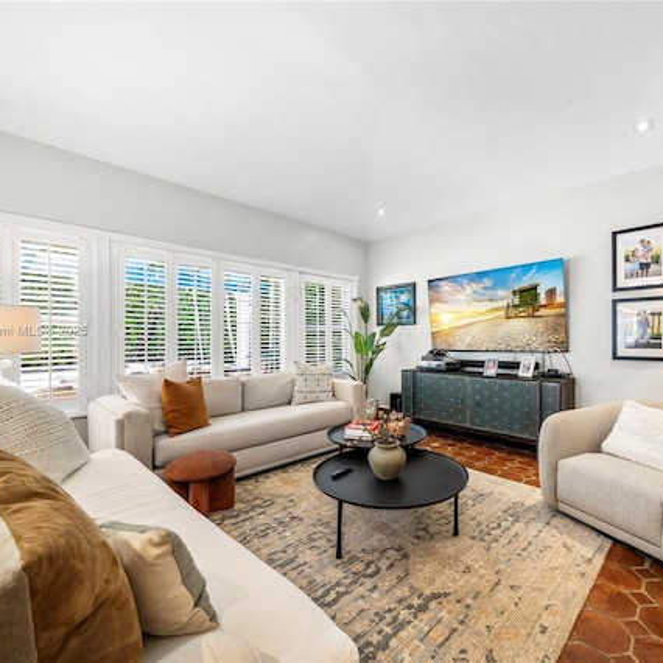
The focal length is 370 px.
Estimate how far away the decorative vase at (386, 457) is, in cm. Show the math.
Edge pixels: (387, 438), (387, 481)
Real size ≈ 24.3 cm
Size in the image = 481 - 438 = 43 px
Distance = focal length · real size / size in the image = 370 · 24.3 / 43 = 209.1 cm
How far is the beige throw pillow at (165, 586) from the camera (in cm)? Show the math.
Edge pixels: (99, 523), (216, 627)
Real size ≈ 34.7 cm
Size in the image = √((216 - 99)² + (627 - 523)²) = 157 px
Distance = focal length · real size / size in the image = 370 · 34.7 / 157 = 81.8 cm
